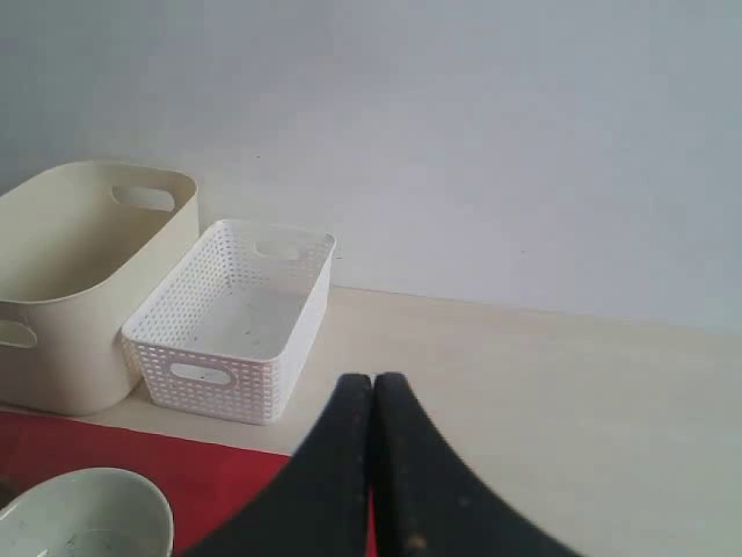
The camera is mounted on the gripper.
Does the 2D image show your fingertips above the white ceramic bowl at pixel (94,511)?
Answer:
yes
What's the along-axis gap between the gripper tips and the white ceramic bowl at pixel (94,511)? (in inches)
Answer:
9.1 in
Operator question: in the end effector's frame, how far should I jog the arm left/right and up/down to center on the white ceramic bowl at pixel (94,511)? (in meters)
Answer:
0.199 m left, then 0.249 m down
